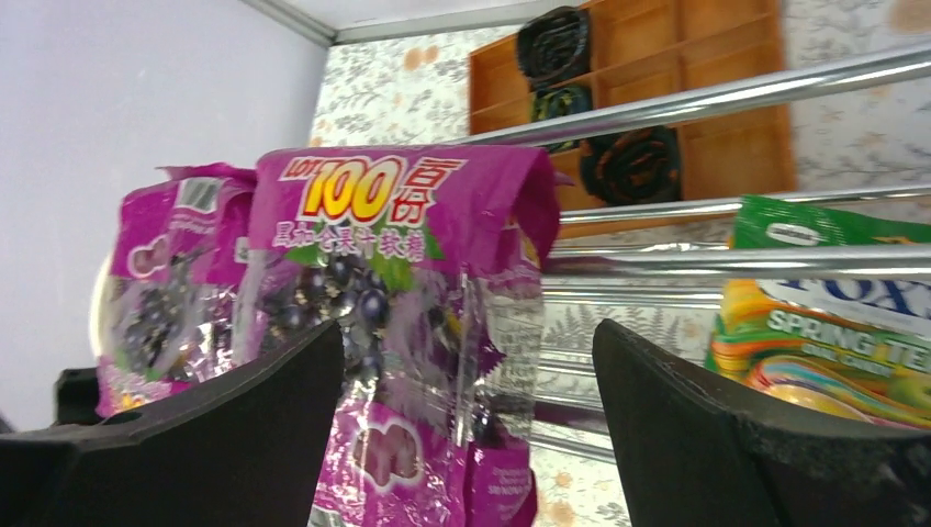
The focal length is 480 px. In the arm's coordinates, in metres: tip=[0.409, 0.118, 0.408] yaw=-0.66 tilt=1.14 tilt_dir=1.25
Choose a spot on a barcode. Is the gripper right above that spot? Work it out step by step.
Barcode: at (199, 191)
Spot straight below the gripper: (467, 327)
Gap right in the image ≈ -0.191 m
Gap up in the image ≈ 0.082 m
Image right, in the arm's axes = (cos(yaw), sin(yaw)) = (cos(-0.66), sin(-0.66)) = (0.790, -0.613)
Image up, in the arm's axes = (-sin(yaw), cos(yaw)) = (0.613, 0.790)
Move = gap right * image right + gap up * image up = -0.191 * (0.790, -0.613) + 0.082 * (0.613, 0.790) = (-0.101, 0.182) m
Target = tip + move = (0.409, 0.118) + (-0.101, 0.182) = (0.308, 0.300) m
Length of the move = sqrt((-0.101)^2 + 0.182^2) = 0.208 m
Lined up (within 0.02 m)? 0.208 >= 0.02, so no
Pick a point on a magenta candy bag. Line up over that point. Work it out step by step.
Magenta candy bag: at (402, 235)
Spot straight below the gripper: (467, 327)
Gap right in the image ≈ -0.018 m
Gap up in the image ≈ 0.029 m
Image right, in the arm's axes = (cos(yaw), sin(yaw)) = (cos(-0.66), sin(-0.66)) = (0.790, -0.613)
Image up, in the arm's axes = (-sin(yaw), cos(yaw)) = (0.613, 0.790)
Move = gap right * image right + gap up * image up = -0.018 * (0.790, -0.613) + 0.029 * (0.613, 0.790) = (0.004, 0.034) m
Target = tip + move = (0.409, 0.118) + (0.004, 0.034) = (0.413, 0.152) m
Length of the move = sqrt(0.004^2 + 0.034^2) = 0.034 m
Lined up already (within 0.02 m)? 0.034 >= 0.02, so no
